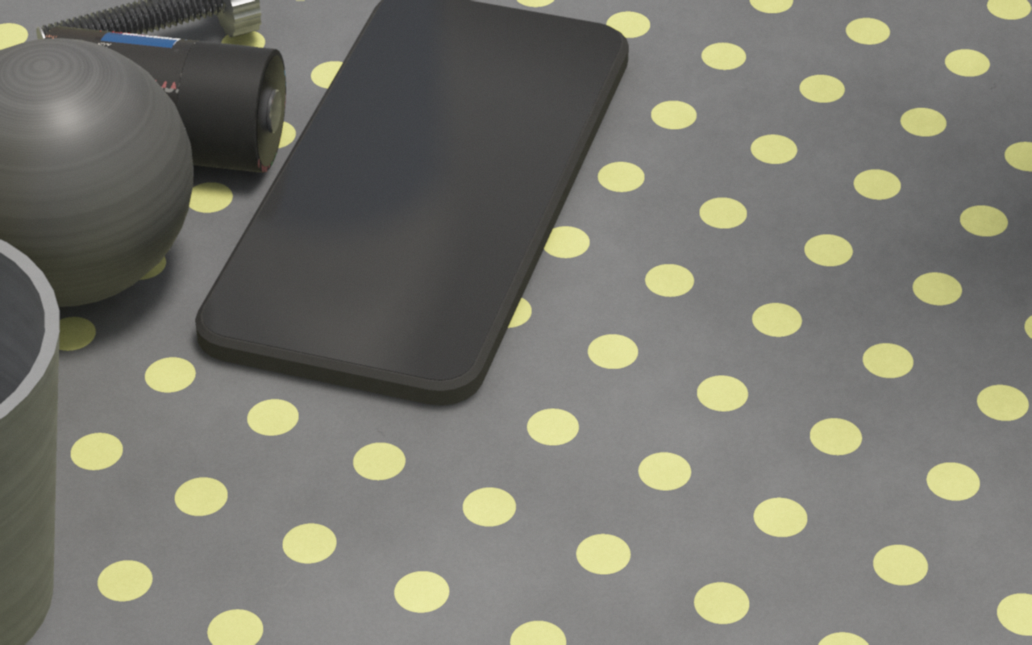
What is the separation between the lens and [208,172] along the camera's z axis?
0.728 meters

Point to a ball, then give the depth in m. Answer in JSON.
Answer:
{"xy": [89, 166], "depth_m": 0.645}

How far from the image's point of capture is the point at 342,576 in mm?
621

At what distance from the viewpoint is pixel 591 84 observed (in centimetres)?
74.2

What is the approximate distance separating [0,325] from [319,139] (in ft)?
0.498

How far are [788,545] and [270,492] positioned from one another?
0.122 meters

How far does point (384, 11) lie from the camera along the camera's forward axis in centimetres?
76.7

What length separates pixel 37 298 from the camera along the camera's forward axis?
575 millimetres

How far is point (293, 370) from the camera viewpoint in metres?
0.667

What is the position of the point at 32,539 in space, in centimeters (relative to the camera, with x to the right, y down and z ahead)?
(-10.4, 4.7, 58.5)

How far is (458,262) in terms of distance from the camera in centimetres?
68.8

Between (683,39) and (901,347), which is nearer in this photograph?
(901,347)

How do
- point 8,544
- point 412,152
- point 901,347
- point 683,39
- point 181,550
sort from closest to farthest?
1. point 8,544
2. point 181,550
3. point 901,347
4. point 412,152
5. point 683,39

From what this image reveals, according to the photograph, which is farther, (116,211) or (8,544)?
(116,211)

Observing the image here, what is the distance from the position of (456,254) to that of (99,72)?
0.102 metres

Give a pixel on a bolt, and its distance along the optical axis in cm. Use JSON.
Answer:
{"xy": [167, 15], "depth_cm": 75.8}

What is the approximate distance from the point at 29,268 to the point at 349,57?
0.193 meters

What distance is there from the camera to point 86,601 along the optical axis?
2.022 ft

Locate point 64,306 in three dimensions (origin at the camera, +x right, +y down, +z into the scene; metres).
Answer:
(-0.115, -0.004, 0.690)
